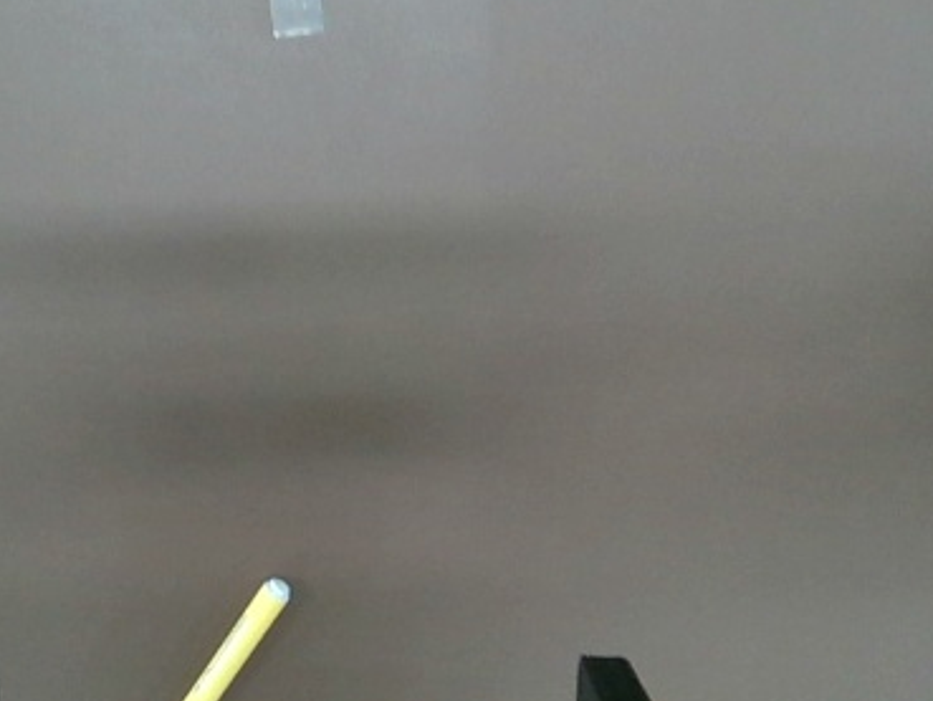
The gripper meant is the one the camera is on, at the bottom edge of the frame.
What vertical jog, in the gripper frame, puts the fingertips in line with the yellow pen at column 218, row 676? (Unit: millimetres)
It's 170 millimetres down in the gripper's frame.
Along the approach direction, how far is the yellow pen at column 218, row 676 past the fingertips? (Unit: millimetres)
349 millimetres more.
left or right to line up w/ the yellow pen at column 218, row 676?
Left.
